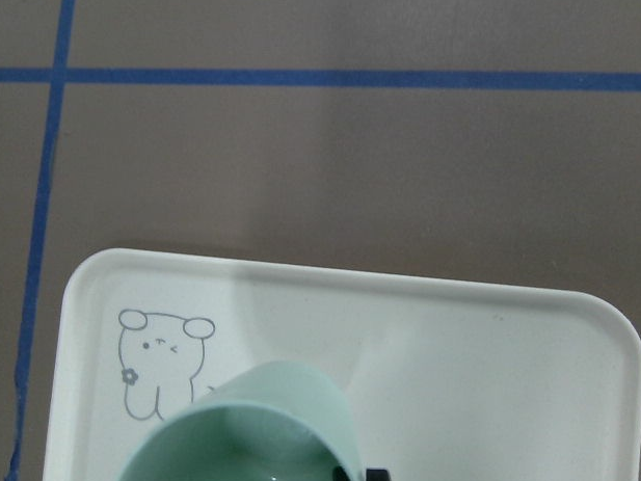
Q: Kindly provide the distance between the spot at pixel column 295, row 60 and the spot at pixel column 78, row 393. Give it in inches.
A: Estimated: 9.2 in.
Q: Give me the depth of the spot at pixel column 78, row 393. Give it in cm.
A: Looks like 28.5 cm.
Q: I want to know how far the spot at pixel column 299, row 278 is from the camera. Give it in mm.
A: It's 267 mm away.
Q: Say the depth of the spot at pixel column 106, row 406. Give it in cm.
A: The depth is 28.4 cm.
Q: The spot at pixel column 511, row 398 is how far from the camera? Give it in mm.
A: The camera is 246 mm from the spot at pixel column 511, row 398.
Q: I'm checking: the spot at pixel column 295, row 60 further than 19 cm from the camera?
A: Yes
